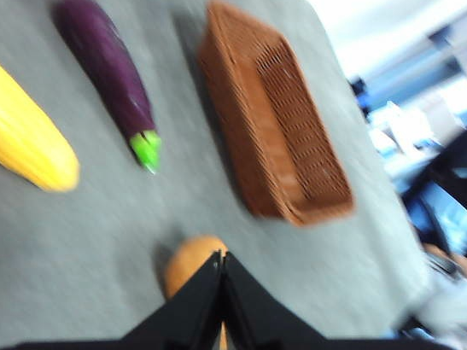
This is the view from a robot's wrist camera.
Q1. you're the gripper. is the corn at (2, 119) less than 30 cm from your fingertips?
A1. yes

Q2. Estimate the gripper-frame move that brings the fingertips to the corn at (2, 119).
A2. 13.4 cm left; 2.7 cm up; 12.2 cm forward

